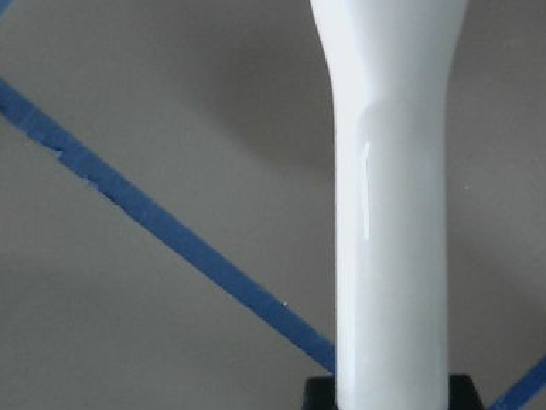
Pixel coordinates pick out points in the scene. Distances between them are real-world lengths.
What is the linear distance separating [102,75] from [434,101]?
12.7 centimetres

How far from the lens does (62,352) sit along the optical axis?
25.3cm

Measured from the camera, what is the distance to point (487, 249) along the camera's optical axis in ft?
0.771

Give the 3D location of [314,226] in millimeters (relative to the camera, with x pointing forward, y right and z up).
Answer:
(234, 15, -8)

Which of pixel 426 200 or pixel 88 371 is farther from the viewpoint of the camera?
pixel 88 371

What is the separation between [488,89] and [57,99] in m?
0.144

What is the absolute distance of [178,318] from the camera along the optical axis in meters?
0.247

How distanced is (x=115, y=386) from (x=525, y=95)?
0.184 metres

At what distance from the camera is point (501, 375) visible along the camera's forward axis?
0.252 meters

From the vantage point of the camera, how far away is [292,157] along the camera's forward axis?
0.226 metres

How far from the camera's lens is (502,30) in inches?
8.24

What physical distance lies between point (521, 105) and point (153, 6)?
0.127 m

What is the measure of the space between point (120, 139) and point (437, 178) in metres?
0.128

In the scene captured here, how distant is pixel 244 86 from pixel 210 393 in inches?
4.68

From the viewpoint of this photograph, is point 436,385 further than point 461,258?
No

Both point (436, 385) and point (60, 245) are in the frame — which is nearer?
point (436, 385)

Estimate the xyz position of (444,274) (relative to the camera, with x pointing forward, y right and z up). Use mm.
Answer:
(134, 36, -15)

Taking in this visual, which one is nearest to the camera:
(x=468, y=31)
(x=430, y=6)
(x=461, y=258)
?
(x=430, y=6)

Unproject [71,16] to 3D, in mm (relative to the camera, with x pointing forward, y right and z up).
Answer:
(212, -63, 60)

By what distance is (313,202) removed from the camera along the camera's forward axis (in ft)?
0.758

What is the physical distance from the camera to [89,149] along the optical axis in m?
0.227

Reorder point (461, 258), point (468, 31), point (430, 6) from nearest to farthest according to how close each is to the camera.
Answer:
point (430, 6) < point (468, 31) < point (461, 258)

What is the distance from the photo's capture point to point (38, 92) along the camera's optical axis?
22.1 cm
